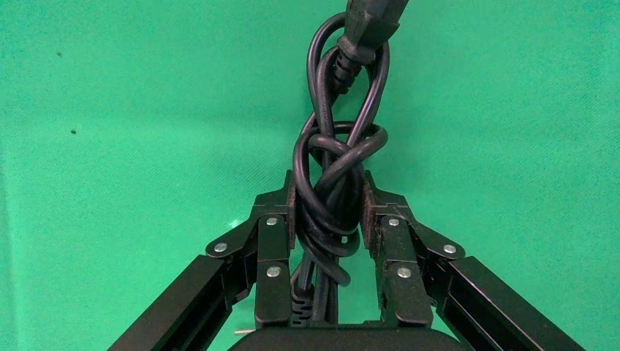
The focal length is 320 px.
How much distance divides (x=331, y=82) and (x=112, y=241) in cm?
17.2

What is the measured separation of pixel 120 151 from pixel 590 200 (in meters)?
0.300

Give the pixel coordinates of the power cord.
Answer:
(332, 176)

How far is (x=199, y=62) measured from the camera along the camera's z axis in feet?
0.630

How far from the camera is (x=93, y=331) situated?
21.2cm

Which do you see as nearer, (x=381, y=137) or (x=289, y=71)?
(x=381, y=137)

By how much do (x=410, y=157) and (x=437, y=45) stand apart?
69mm

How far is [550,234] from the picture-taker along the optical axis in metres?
0.203

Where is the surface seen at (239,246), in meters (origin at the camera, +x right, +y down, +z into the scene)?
(-0.026, 0.024, 0.116)

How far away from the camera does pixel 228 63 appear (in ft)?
0.630

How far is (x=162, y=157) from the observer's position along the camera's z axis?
199 mm

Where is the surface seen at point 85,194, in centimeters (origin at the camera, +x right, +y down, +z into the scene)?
(-14.4, 1.0, 20.3)

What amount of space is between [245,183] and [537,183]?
184 mm

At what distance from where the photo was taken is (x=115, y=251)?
0.206 metres

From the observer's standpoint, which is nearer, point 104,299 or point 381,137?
point 381,137

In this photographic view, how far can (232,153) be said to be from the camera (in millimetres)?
198

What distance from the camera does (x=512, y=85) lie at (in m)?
0.191
